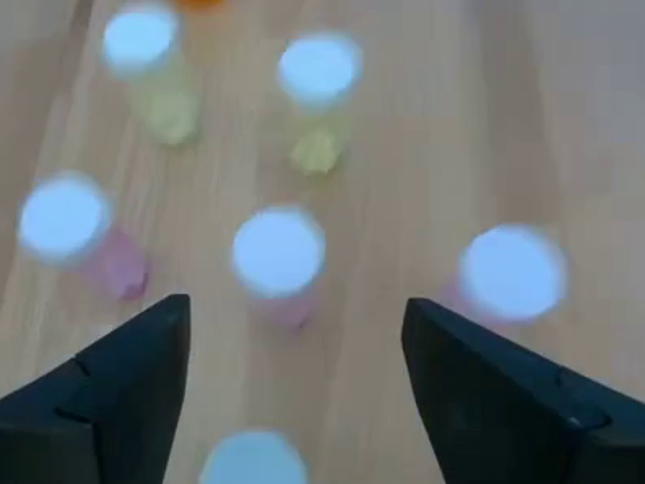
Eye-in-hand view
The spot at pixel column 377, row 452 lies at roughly 0.19 m from the camera.
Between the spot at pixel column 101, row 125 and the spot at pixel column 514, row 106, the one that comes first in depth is the spot at pixel column 101, row 125.
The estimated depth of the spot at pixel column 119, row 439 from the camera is 0.06 m.
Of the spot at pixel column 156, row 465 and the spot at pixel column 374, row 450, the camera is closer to the spot at pixel column 156, row 465.
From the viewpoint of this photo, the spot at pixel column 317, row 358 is 0.20 m away.
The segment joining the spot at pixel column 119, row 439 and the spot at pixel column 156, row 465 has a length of 0.02 m.
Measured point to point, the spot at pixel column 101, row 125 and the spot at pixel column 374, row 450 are 0.19 m apart.
